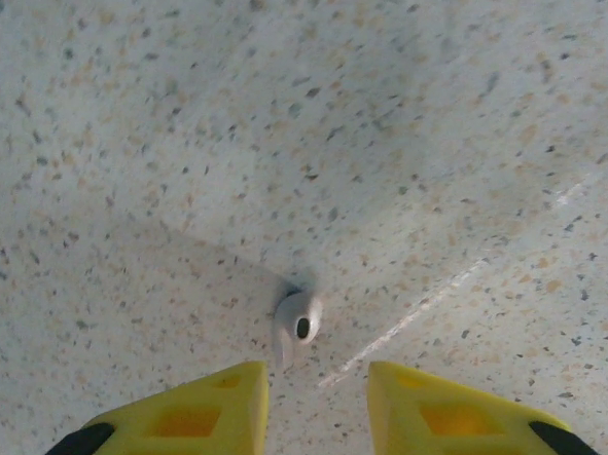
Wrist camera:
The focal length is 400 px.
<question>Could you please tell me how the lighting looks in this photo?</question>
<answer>The lighting is fairly soft and dim, with gentle shadows and some brighter streaks on the surface.</answer>
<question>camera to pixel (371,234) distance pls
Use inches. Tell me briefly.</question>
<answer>Roughly 4.7 inches.</answer>
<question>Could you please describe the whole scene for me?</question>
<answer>A small, pale object shaped like an earbud, with a dark oval spot on it, lies on a light speckled surface with grey and tan flecks. Two yellow gripper fingers reach in from the bottom edge of the view. Soft shadows and a few streaks of brighter light cross the surface.</answer>
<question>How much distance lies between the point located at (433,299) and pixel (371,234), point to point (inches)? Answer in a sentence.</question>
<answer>My estimate is 1.2 inches.</answer>
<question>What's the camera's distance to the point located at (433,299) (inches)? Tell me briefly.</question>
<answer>4.9 inches.</answer>
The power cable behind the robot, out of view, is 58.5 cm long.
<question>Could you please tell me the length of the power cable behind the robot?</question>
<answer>The power cable is 58.5 cm long.</answer>
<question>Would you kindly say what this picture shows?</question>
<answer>It shows a small white earbud-like object on a speckled surface, just beyond a pair of yellow gripper fingers.</answer>
